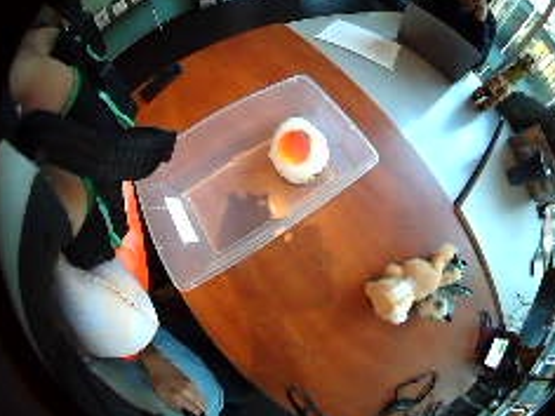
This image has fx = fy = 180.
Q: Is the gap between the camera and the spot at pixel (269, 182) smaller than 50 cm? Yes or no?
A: yes
